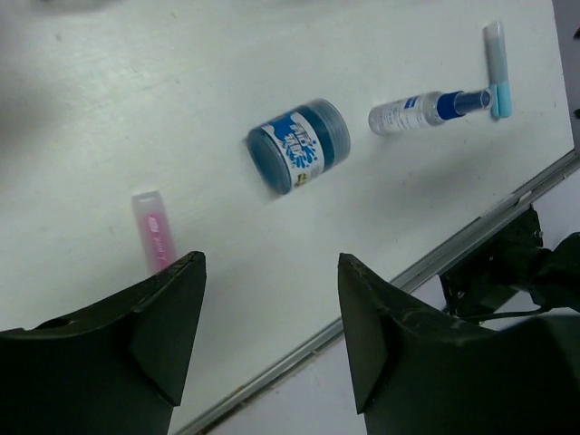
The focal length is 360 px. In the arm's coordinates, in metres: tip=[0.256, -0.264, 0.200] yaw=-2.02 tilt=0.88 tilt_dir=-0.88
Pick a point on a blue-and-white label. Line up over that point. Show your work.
Blue-and-white label: pixel (291, 131)
Spot straight below the gripper: (181, 218)
Gap right in the picture ≈ 0.079 m
Gap up in the picture ≈ 0.074 m
Picture right, in the arm's axes = (cos(yaw), sin(yaw)) = (cos(-2.02), sin(-2.02)) = (-0.434, -0.901)
Picture up, in the arm's axes = (-sin(yaw), cos(yaw)) = (0.901, -0.434)
Move = gap right × picture right + gap up × picture up = 0.079 × (-0.434, -0.901) + 0.074 × (0.901, -0.434) = (0.032, -0.103) m
Target = tip + move = (0.256, -0.264) + (0.032, -0.103) = (0.288, -0.367) m
Length of the move = √(0.032² + (-0.103)²) = 0.108 m
Lined up before the move (within 0.02 m)? 0.108 ≥ 0.02, so no
